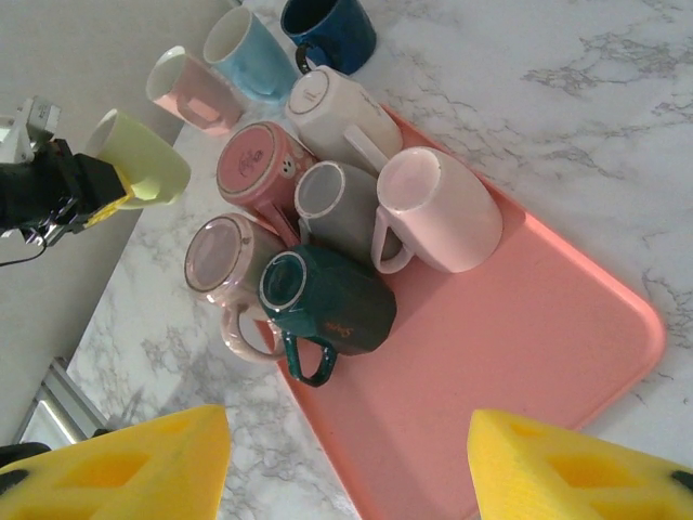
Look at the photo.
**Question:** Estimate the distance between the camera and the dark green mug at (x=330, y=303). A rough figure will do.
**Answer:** Depth: 326 mm.

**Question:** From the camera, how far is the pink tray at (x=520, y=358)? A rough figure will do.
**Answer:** The camera is 324 mm from the pink tray at (x=520, y=358).

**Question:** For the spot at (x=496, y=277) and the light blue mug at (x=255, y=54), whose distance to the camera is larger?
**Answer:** the light blue mug at (x=255, y=54)

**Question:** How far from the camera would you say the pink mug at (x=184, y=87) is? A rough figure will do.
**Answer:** It's about 549 mm away.

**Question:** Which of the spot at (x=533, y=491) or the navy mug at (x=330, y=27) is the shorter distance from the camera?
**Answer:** Should be the spot at (x=533, y=491).

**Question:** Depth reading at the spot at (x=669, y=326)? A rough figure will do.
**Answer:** 283 mm or so.

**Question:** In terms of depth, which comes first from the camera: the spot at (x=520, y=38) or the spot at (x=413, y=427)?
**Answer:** It looks like the spot at (x=413, y=427) is nearer.

